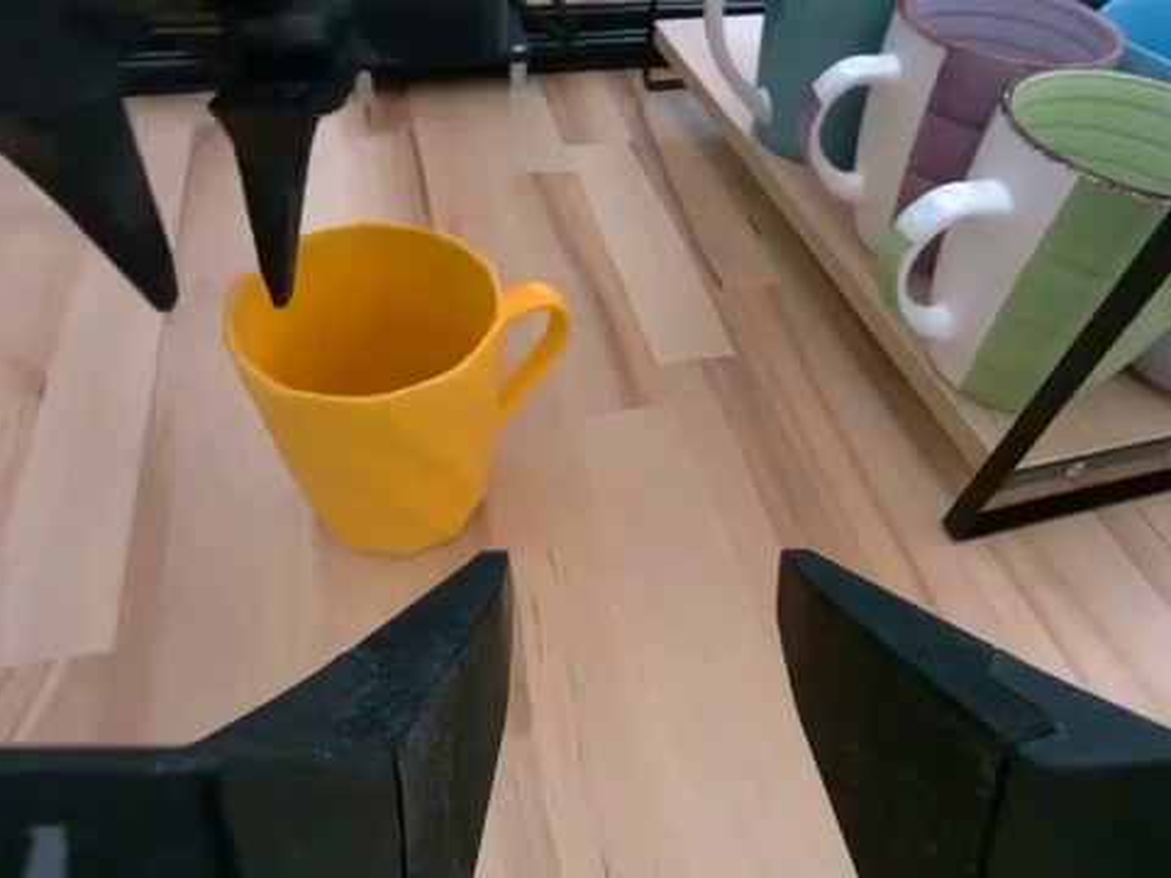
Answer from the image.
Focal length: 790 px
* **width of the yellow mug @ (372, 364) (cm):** 10
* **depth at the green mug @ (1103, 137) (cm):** 28
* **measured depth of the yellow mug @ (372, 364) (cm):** 30
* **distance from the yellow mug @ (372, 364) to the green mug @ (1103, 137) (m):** 0.28
